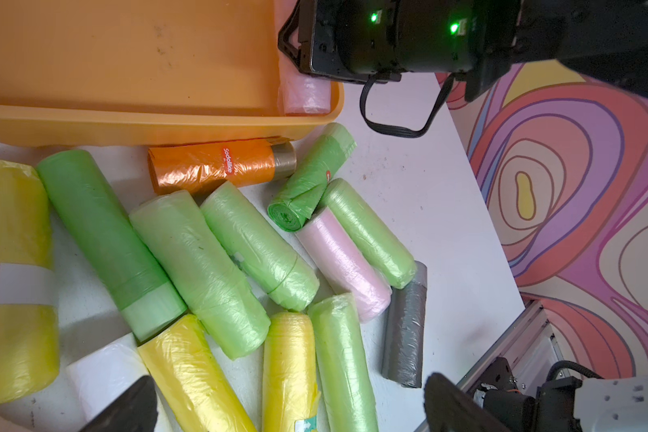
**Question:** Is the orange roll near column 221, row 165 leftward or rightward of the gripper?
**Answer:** Left.

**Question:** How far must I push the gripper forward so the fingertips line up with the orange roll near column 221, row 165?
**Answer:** 19.8 centimetres.

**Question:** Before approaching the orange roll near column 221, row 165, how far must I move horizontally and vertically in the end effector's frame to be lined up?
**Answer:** Left by 6.2 centimetres / up by 2.9 centimetres.

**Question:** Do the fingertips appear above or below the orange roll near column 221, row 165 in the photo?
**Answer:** Below.

